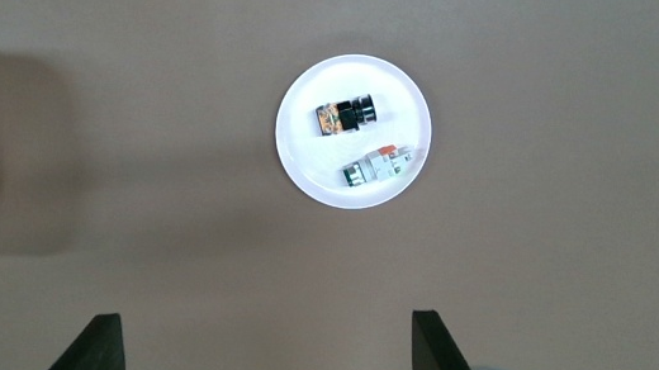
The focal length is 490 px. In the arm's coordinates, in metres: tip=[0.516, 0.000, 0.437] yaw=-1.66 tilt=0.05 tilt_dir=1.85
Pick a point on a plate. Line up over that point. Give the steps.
Plate: at (314, 159)
Where the gripper would land: (302, 143)
Offset right in the picture: about 0.015 m
Offset up in the picture: about -0.020 m
Picture right, in the arm's axes = (cos(yaw), sin(yaw)) = (cos(-1.66), sin(-1.66)) = (-0.089, -0.996)
Picture up, in the arm's axes = (-sin(yaw), cos(yaw)) = (0.996, -0.089)
Move = offset right * picture right + offset up * picture up = 0.015 * (-0.089, -0.996) + (-0.020) * (0.996, -0.089) = (-0.021, -0.013) m
Target = tip + move = (0.516, 0.000) + (-0.021, -0.013) = (0.495, -0.013) m
Length of the move = sqrt((-0.021)^2 + (-0.013)^2) = 0.025 m
Lined up to begin with (within 0.02 m)? 0.025 >= 0.02, so no
